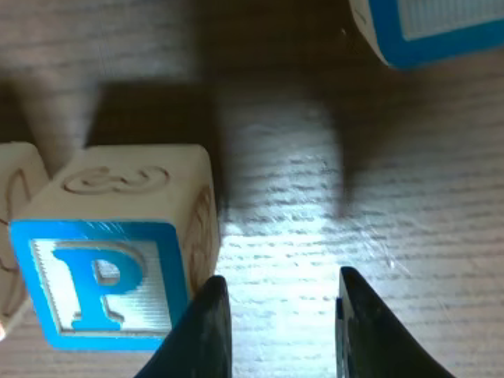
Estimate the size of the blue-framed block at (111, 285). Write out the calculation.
True span: about 2.9 cm
Opposite edges: (27, 285), (186, 285)
Apparent span = 186 - 27 = 159 px
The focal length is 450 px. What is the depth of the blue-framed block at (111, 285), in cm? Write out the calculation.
Depth = focal length * true span / apparent span = 450 * 2.9 / 159 = 8.2 cm
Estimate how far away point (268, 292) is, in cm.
11.8
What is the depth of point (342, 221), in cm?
10.8
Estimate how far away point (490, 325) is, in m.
0.119
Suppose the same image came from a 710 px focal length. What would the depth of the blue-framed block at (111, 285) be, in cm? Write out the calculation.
Depth = focal length * true span / apparent span = 710 * 2.9 / 159 = 12.9 cm
